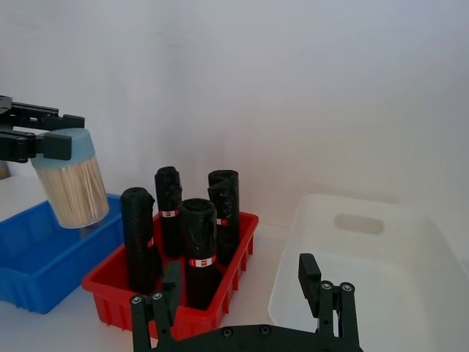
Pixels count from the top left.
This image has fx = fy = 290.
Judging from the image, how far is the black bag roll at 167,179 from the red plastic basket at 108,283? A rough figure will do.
17 cm.
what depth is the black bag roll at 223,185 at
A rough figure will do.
43 cm.
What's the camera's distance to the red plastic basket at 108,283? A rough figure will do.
39 cm.
